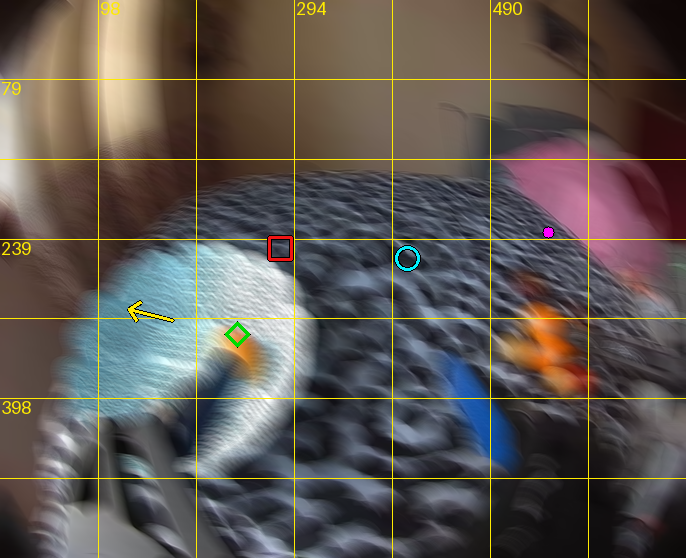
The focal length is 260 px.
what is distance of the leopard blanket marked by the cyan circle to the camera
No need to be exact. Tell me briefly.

Roughly 0.32 metres from the viewpoint.

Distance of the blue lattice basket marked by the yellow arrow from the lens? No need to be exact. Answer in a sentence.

It's about 0.20 metres away.

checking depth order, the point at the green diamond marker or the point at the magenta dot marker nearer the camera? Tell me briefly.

Closer: the point at the green diamond marker

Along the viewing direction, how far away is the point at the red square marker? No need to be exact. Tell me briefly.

0.33 metres.

